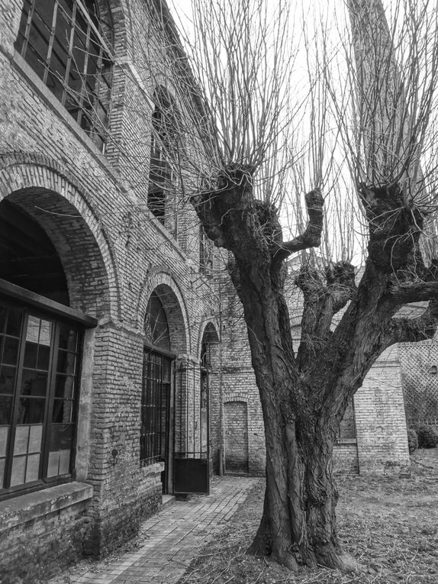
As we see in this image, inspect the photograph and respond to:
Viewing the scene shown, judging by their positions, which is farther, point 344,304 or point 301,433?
point 344,304

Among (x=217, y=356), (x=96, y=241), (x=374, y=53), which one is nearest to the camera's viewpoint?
(x=374, y=53)

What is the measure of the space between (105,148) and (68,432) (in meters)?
4.34

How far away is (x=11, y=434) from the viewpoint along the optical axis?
4.72 m

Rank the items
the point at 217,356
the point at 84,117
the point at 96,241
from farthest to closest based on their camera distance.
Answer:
the point at 217,356
the point at 84,117
the point at 96,241

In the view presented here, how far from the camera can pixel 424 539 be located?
570 cm

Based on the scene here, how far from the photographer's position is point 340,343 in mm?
5059

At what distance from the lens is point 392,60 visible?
439 centimetres

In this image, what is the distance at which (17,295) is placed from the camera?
478 cm

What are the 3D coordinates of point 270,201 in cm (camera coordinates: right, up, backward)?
(64, 113, -545)

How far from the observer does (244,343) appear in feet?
43.0

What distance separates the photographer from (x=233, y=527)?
6.57 meters

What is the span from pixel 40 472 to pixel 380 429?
9.25m

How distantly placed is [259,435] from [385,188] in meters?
9.37

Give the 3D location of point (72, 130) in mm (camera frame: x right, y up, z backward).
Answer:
(-1866, 2045, -5535)

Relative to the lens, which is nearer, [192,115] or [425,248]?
[192,115]

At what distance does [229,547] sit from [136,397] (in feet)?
8.33

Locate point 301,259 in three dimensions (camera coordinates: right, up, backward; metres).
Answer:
(1.34, 0.52, -7.07)

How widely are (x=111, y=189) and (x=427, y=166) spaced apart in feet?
13.9

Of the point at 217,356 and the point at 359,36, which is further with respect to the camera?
the point at 217,356

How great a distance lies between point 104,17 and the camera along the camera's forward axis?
24.8 ft

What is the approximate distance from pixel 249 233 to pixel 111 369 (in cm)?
284

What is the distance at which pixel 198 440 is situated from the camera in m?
10.4
